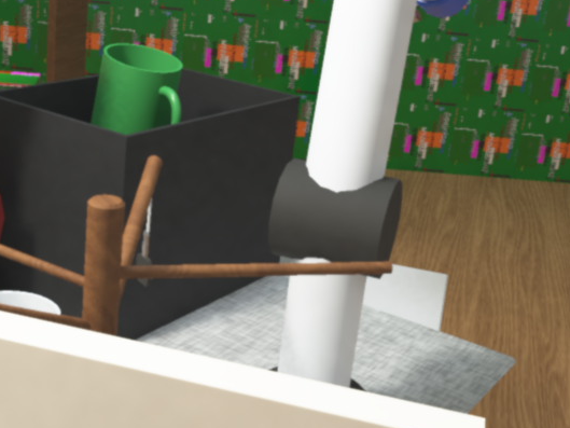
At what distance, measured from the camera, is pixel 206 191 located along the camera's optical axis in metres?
0.991

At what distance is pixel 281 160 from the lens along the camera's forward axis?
1.106m

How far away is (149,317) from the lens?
3.169 ft

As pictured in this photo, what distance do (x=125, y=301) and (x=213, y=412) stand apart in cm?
59.0

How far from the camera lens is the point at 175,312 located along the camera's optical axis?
3.293 ft

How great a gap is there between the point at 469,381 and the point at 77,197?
43.1 cm

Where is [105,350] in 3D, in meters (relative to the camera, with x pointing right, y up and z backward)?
(-0.069, -0.053, -0.360)

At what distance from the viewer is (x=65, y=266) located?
3.090 feet

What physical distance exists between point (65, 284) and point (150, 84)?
22.4 centimetres

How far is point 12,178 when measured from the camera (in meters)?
0.956

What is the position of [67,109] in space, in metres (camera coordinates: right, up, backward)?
(-0.246, 0.118, -1.059)

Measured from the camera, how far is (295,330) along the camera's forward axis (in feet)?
2.587

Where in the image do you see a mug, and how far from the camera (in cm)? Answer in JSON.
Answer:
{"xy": [137, 90], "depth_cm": 98.0}

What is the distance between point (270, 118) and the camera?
106.0 cm
